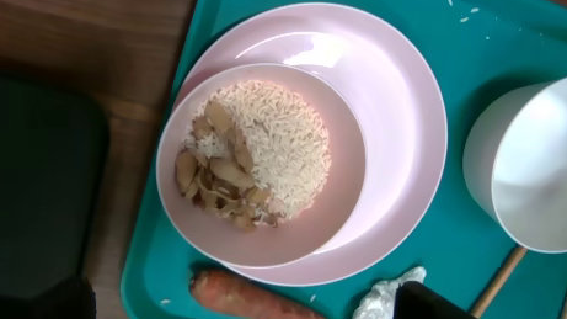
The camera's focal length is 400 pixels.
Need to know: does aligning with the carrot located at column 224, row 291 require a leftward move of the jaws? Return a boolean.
True
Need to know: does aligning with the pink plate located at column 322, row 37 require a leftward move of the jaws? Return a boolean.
False
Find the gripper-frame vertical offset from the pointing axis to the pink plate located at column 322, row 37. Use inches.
It's 1.1in up.
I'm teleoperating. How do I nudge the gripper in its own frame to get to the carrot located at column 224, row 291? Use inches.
The gripper should go 0.5in left, 4.9in down and 5.0in forward.
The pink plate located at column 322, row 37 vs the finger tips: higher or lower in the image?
The pink plate located at column 322, row 37 is higher in the image.
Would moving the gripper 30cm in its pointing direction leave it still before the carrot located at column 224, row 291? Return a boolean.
False
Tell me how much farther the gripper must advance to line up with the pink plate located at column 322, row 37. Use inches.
Something like 7.6in.
